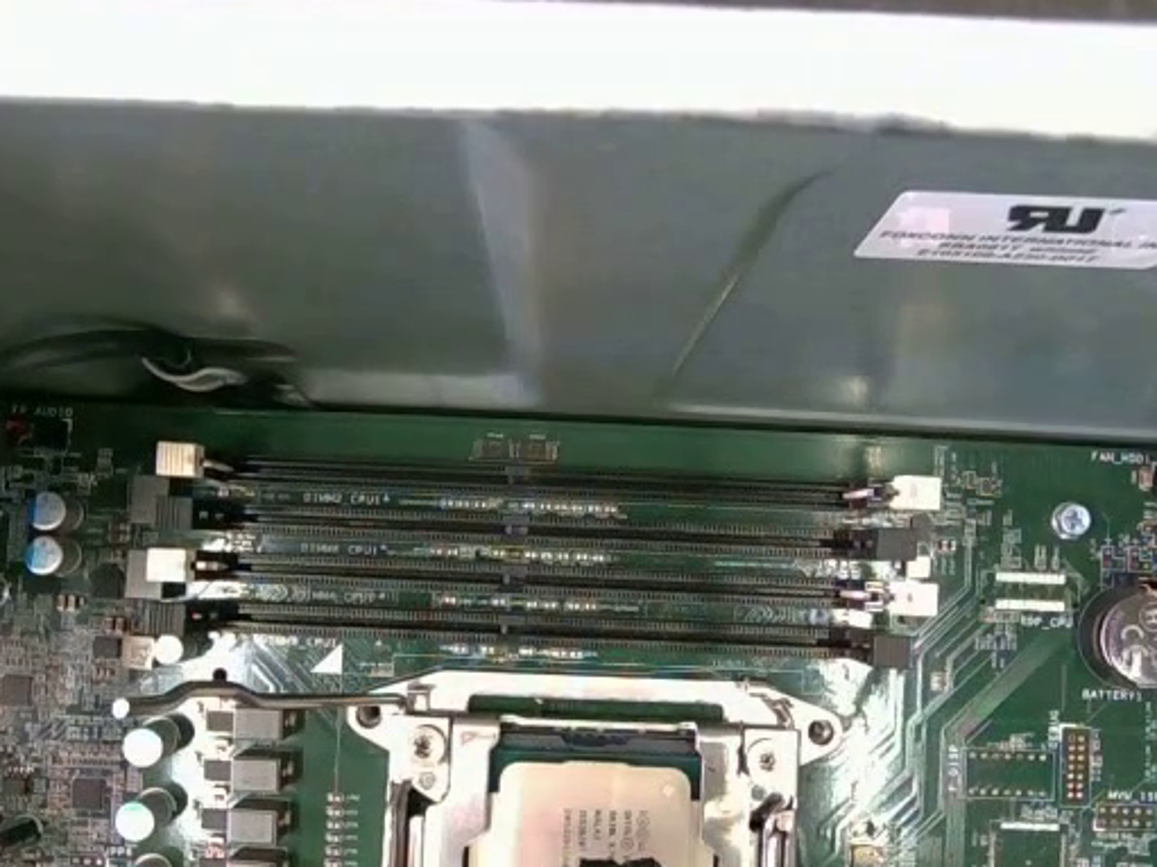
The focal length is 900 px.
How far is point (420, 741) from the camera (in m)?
0.181
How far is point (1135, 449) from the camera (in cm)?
19.0
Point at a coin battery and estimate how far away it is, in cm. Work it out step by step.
Pixel: (1146, 639)
Opposite edges: (1140, 587), (1140, 689)
Apparent size = 689 − 587 = 102 px
Actual size ≈ 2.1 cm
Distance from the camera = focal length × actual size / apparent size = 900 × 2.1 / 102 = 18.5 cm
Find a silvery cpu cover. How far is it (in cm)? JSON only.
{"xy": [768, 847], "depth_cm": 18.1}
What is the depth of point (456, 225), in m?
0.096
